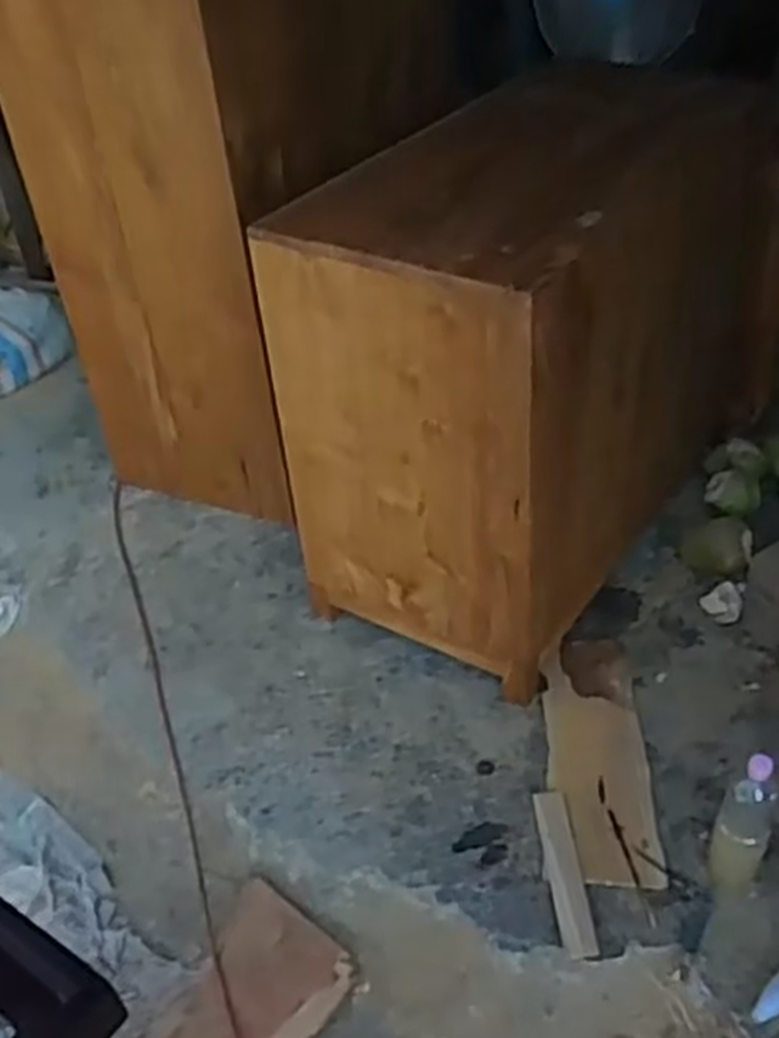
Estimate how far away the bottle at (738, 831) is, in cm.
148.6
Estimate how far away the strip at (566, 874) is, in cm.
157.6
